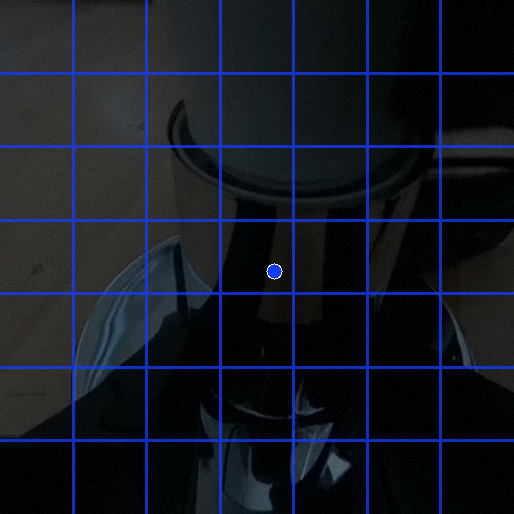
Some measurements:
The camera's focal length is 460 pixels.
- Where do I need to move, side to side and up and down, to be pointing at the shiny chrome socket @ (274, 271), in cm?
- left by 0.4 centimeters, up by 2.8 centimeters
